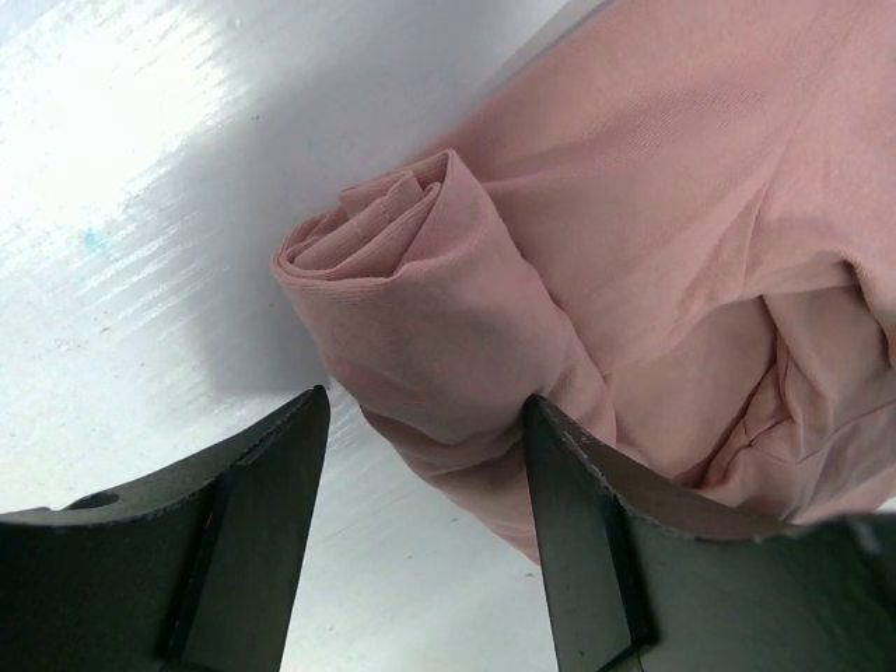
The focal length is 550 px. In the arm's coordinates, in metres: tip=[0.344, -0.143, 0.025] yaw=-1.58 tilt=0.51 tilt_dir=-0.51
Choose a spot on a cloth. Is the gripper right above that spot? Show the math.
Cloth: pixel (648, 241)
Spot straight below the gripper: (424, 404)
Error right in the picture ~ 0.062 m
Error up in the picture ~ 0.041 m
Picture right, in the arm's axes = (cos(yaw), sin(yaw)) = (cos(-1.58), sin(-1.58)) = (-0.009, -1.000)
Picture up, in the arm's axes = (-sin(yaw), cos(yaw)) = (1.000, -0.009)
Move = error right * picture right + error up * picture up = 0.062 * (-0.009, -1.000) + 0.041 * (1.000, -0.009) = (0.040, -0.062) m
New position = tip + move = (0.344, -0.143) + (0.040, -0.062) = (0.384, -0.205) m
Distance to move = sqrt(0.040**2 + (-0.062)**2) = 0.074 m
Lined up (within 0.02 m)? 0.074 >= 0.02, so no
